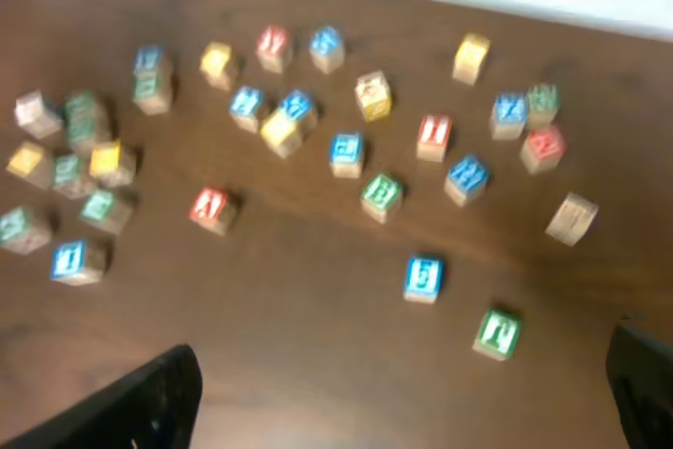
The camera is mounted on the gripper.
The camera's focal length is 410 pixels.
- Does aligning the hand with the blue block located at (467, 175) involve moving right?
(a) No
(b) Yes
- b
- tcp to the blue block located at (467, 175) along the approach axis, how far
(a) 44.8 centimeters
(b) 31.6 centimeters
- b
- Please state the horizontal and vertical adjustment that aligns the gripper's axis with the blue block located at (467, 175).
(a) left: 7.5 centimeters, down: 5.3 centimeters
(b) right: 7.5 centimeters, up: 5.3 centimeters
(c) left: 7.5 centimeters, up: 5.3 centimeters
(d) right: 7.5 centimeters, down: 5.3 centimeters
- d
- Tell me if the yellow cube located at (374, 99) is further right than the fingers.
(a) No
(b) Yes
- a
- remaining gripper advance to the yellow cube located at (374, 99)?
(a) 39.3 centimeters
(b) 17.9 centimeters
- a
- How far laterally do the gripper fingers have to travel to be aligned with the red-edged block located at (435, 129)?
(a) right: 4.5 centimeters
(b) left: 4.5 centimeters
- a
